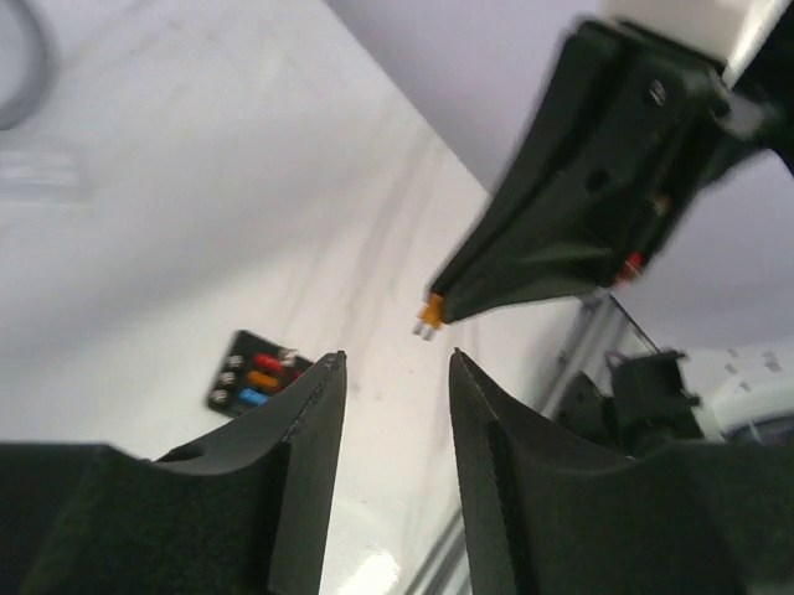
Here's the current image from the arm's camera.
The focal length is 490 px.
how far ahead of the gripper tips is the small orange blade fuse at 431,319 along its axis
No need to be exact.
0.05 meters
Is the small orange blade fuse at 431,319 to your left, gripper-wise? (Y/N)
N
